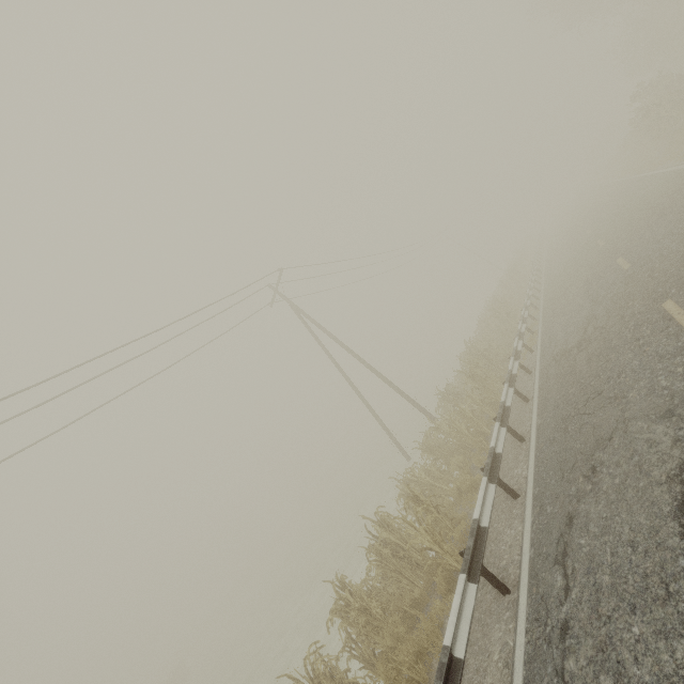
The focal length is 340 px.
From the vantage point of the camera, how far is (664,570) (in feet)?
11.1

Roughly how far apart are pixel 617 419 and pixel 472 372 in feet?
26.1

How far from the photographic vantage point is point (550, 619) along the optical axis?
4152 mm

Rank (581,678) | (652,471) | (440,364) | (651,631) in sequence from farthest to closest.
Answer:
(440,364), (652,471), (581,678), (651,631)

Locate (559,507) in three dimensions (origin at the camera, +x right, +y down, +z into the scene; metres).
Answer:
(3.46, 2.62, 5.43)

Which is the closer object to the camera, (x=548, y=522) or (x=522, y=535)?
(x=548, y=522)

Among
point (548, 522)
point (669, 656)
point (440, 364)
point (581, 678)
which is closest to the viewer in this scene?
point (669, 656)

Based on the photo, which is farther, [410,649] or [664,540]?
[410,649]

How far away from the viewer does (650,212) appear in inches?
494

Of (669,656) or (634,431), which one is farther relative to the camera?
(634,431)

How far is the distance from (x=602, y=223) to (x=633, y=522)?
19.9 meters

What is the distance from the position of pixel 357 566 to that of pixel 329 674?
9.56m

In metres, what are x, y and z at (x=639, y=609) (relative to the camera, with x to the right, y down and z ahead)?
(2.90, 2.61, 3.34)

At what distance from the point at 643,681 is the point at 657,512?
1690 millimetres

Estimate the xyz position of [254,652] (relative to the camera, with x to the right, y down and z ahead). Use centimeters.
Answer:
(-514, 1833, 2019)

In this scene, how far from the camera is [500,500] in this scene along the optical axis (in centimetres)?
754

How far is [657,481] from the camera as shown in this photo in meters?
4.16

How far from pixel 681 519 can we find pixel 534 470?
3396 millimetres

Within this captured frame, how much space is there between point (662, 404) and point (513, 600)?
363 cm

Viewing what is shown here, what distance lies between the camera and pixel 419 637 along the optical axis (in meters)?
6.14

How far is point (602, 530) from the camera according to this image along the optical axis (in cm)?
438

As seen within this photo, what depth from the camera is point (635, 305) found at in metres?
8.07
